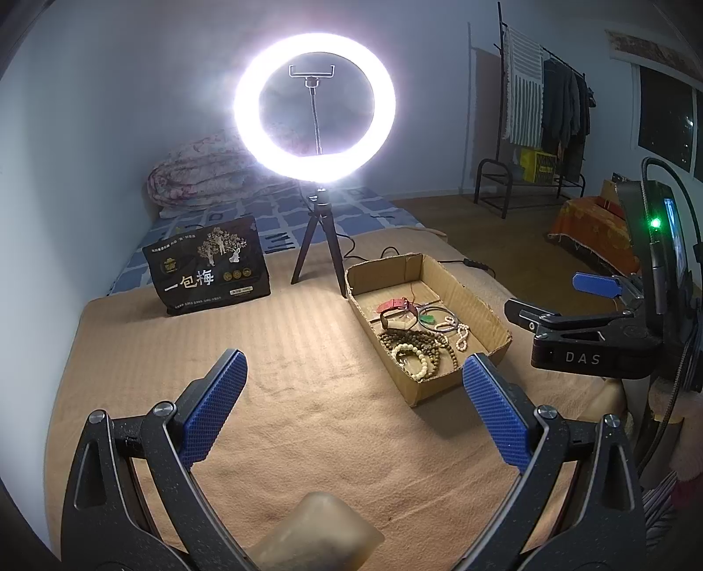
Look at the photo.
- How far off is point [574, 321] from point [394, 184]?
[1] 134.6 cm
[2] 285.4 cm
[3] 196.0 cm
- [3]
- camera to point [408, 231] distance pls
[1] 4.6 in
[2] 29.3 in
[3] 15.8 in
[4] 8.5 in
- [2]
